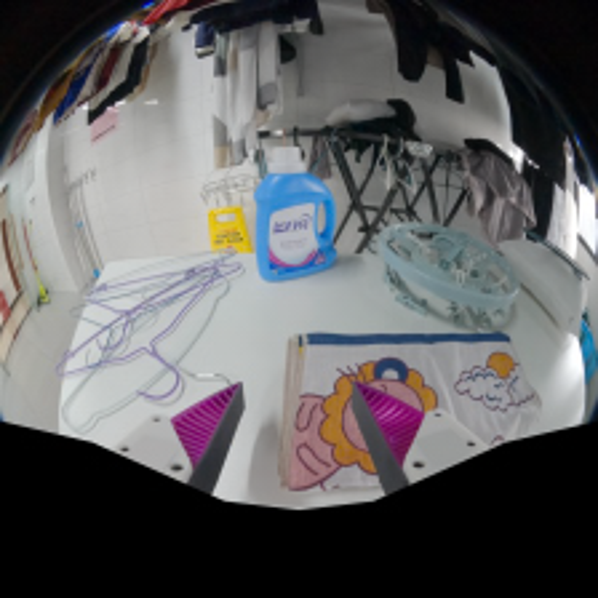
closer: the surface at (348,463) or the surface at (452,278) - the surface at (348,463)
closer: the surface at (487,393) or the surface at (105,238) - the surface at (487,393)
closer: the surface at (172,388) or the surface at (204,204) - the surface at (172,388)
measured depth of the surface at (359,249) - 44.3 inches
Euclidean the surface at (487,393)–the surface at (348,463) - 7.6 inches
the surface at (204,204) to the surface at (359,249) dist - 42.8 inches
